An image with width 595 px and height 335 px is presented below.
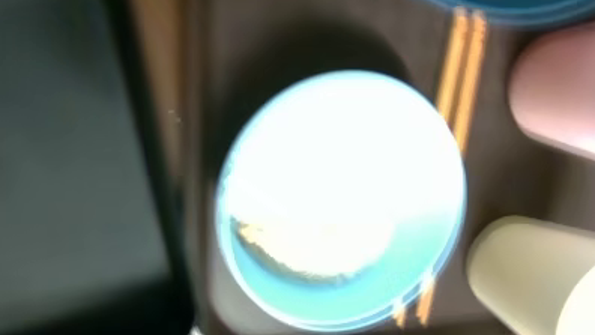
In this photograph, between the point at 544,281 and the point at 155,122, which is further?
the point at 544,281

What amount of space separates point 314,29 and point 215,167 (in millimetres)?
87

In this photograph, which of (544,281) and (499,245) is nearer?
(544,281)

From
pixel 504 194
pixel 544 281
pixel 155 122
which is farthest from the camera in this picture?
pixel 504 194

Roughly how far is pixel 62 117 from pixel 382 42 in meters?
0.17

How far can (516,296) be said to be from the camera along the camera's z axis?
0.27m

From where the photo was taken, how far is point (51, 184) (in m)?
0.23

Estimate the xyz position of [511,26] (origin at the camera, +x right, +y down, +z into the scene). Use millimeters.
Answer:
(120, -79, 298)

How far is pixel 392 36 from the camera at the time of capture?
273 mm

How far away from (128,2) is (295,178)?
0.12 metres

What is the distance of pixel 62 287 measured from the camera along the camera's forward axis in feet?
0.78

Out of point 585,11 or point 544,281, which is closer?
point 544,281

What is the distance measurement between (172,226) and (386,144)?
0.12 metres

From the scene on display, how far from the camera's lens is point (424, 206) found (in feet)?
0.85

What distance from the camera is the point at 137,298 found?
25.1cm

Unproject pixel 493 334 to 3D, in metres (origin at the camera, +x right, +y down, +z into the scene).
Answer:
(0.129, 0.111, 0.331)

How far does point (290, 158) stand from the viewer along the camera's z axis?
25.0 centimetres

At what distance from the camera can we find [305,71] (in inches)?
10.24

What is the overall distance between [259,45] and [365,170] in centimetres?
8.5

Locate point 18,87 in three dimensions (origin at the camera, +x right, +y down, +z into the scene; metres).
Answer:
(-0.128, -0.037, 0.215)

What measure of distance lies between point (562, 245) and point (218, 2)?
213mm

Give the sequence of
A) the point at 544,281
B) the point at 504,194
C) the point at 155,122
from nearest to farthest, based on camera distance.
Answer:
the point at 155,122 → the point at 544,281 → the point at 504,194

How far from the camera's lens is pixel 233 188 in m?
0.24
